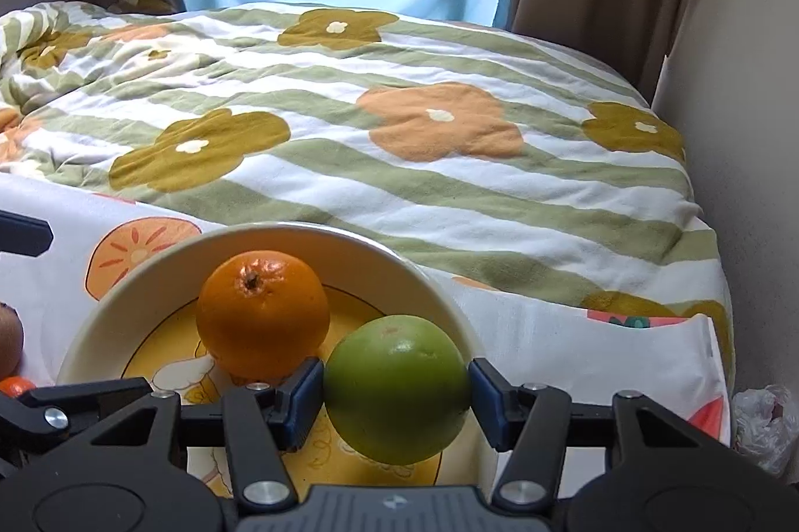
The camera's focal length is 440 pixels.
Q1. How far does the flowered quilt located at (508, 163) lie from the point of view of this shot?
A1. I'd say 640 mm.

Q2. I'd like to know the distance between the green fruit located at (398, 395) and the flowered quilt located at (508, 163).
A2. Roughly 583 mm.

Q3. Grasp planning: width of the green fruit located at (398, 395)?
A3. 45 mm or so.

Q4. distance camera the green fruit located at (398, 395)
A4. About 120 mm from the camera.

